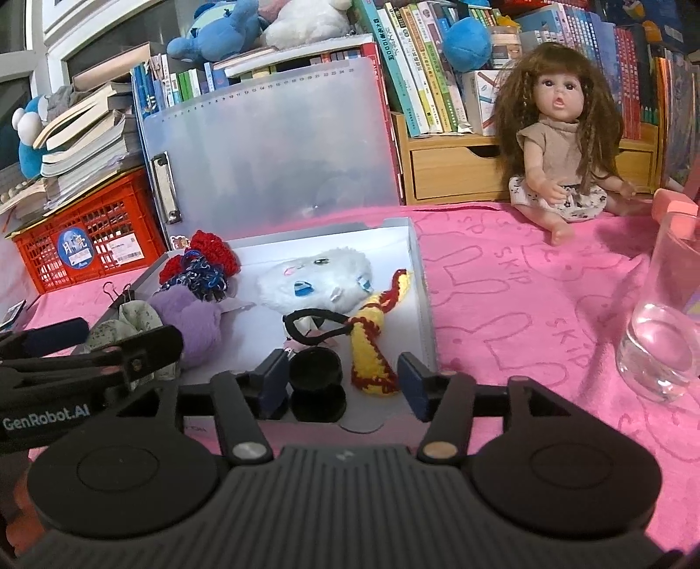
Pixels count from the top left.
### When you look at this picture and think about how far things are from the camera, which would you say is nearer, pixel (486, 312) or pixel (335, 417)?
Pixel (335, 417).

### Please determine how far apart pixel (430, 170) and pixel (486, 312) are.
0.246 m.

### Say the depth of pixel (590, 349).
0.175 m.

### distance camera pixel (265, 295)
0.235 m.

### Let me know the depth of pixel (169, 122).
0.351 m.

